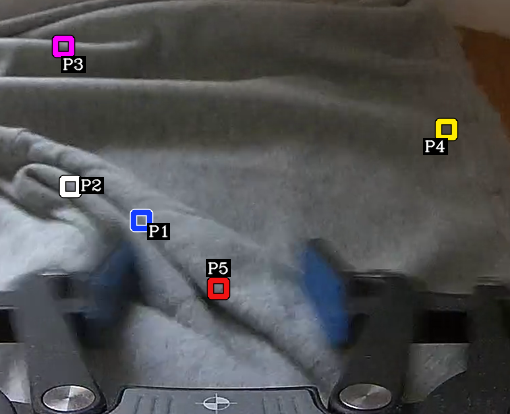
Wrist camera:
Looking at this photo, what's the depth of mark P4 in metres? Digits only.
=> 0.233
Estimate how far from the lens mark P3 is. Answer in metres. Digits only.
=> 0.239
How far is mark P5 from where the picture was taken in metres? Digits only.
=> 0.150
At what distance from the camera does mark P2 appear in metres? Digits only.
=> 0.172
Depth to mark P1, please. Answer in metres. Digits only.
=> 0.167
